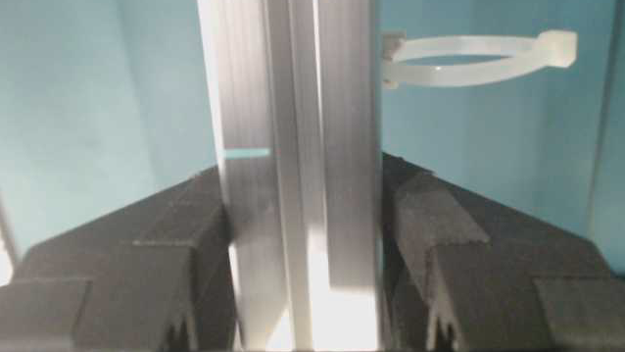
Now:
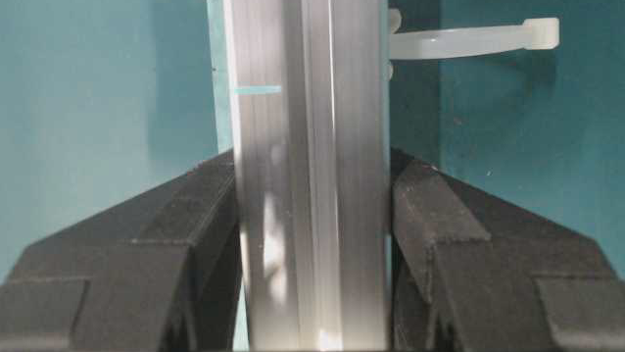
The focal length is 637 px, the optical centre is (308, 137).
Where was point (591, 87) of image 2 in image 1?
out of view
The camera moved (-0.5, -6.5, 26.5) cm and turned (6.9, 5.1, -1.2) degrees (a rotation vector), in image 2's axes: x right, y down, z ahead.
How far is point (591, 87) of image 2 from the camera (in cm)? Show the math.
In image 1: out of view, so can't triangulate
Depth by eye ≈ 17.4 cm
